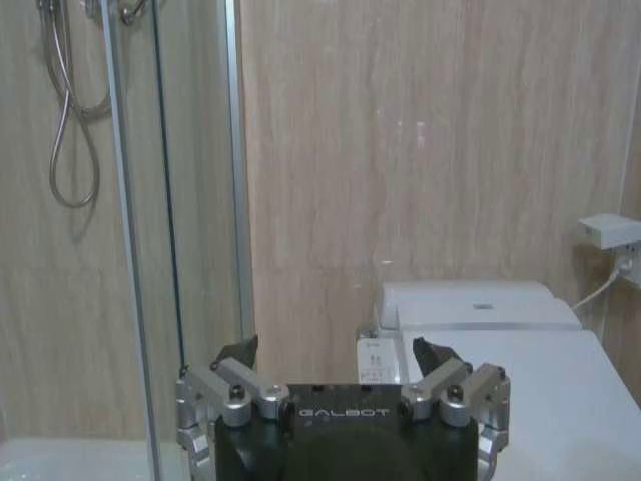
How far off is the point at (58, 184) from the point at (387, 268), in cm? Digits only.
105.4
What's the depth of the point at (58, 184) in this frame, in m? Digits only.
1.027
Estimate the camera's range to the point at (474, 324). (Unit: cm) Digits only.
67.2
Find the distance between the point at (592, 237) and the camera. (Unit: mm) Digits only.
836
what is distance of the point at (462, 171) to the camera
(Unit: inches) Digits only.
36.7
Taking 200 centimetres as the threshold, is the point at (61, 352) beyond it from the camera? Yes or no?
no
